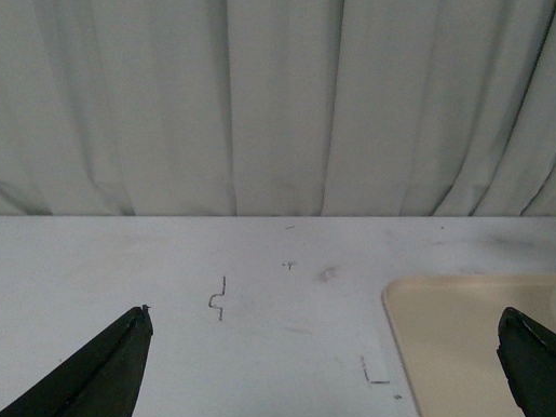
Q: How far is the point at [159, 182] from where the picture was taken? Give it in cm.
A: The depth is 55.3 cm.
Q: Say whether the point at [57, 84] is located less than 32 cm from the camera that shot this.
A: no
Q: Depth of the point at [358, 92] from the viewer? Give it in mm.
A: Around 469 mm.
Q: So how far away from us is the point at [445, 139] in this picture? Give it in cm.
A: Depth: 52.4 cm.
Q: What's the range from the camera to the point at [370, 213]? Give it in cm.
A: 59.3 cm, roughly.
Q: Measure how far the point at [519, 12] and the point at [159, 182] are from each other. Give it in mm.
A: Somewhere around 445 mm.
